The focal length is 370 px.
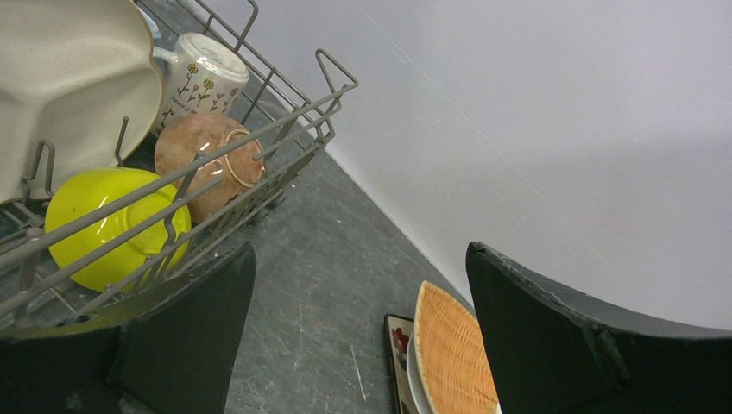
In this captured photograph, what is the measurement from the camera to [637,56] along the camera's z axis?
526 mm

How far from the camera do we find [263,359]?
0.414 metres

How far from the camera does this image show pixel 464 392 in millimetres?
523

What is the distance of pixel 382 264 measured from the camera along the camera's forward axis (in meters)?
0.645

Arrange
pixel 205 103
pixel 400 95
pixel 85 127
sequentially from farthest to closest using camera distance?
pixel 400 95
pixel 205 103
pixel 85 127

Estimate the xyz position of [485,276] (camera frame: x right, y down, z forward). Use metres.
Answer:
(0.041, 0.023, 0.127)

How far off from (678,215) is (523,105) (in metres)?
0.288

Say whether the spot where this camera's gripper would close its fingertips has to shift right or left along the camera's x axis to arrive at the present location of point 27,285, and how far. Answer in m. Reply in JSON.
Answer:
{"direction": "left", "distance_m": 0.136}

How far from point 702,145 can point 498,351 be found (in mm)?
620

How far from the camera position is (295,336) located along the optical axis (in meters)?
0.456

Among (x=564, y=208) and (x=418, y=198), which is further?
(x=418, y=198)

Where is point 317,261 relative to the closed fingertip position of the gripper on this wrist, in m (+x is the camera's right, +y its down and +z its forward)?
(-0.068, 0.063, 0.404)

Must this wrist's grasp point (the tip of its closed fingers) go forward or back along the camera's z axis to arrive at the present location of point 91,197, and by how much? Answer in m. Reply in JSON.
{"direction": "forward", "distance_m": 0.137}

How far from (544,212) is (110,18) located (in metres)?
0.645

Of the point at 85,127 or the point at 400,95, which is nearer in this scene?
the point at 85,127

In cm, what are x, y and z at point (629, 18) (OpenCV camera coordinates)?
(37.0, -26.5, 51.6)

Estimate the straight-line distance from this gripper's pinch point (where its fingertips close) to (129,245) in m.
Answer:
0.231

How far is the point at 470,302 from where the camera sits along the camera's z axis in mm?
746

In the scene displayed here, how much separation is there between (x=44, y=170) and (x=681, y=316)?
2.875ft

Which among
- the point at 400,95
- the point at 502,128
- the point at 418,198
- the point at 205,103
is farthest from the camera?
the point at 418,198

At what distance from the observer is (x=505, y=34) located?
0.584 metres

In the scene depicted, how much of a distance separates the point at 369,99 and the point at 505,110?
24.8cm

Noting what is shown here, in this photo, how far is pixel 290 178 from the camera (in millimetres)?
495

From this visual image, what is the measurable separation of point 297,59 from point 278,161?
0.241 metres

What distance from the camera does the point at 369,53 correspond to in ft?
2.236

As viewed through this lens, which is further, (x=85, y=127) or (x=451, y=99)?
(x=451, y=99)

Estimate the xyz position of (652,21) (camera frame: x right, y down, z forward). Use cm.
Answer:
(39.5, -25.6, 50.8)
